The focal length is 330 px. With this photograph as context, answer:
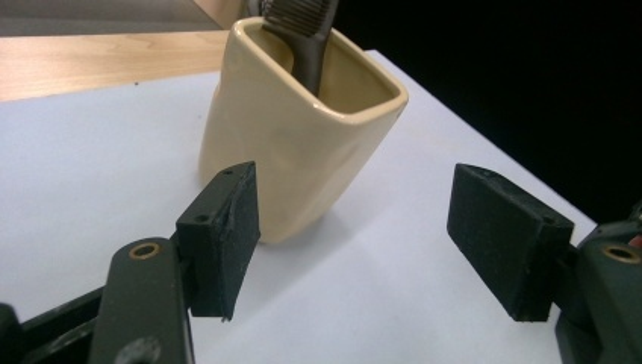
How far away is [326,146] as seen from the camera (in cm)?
14.9

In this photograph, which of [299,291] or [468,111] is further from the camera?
[468,111]

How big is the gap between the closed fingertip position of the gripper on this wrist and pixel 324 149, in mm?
44

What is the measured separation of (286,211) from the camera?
0.184 m

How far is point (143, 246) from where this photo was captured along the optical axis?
0.234 feet

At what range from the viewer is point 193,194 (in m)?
0.220

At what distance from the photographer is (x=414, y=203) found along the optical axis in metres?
0.314

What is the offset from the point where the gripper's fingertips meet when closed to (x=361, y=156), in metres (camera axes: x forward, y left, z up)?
(0.074, -0.013, 0.016)

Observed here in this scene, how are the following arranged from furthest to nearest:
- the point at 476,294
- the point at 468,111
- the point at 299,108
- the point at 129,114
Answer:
the point at 468,111 → the point at 476,294 → the point at 129,114 → the point at 299,108

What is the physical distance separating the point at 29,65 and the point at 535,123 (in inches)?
44.56

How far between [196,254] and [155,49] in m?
0.347

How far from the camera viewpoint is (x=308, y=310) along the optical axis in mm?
200

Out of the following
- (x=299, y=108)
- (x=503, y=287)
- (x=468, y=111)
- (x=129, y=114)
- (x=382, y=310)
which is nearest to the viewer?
(x=503, y=287)

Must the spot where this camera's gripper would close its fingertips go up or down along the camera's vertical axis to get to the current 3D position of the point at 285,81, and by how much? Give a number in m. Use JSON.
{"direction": "up", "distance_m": 0.046}

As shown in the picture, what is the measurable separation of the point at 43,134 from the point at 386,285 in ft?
0.811

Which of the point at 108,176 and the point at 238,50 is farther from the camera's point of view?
the point at 108,176

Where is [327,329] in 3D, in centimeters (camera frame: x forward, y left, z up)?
(19.6, -0.4, -8.8)

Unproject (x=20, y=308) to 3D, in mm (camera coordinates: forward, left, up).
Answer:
(145, 133, -56)

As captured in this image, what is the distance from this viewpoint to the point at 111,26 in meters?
1.472

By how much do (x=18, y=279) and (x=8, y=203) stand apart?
45 mm

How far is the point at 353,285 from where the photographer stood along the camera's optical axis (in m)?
0.225

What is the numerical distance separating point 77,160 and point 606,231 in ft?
1.240

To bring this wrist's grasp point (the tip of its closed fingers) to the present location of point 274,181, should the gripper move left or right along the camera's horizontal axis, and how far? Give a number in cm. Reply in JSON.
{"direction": "left", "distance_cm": 3.4}

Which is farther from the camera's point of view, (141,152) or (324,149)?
(141,152)

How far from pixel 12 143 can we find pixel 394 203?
0.904 feet

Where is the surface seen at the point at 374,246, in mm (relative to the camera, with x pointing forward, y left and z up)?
(257, -42, -50)

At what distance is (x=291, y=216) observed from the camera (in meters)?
0.188
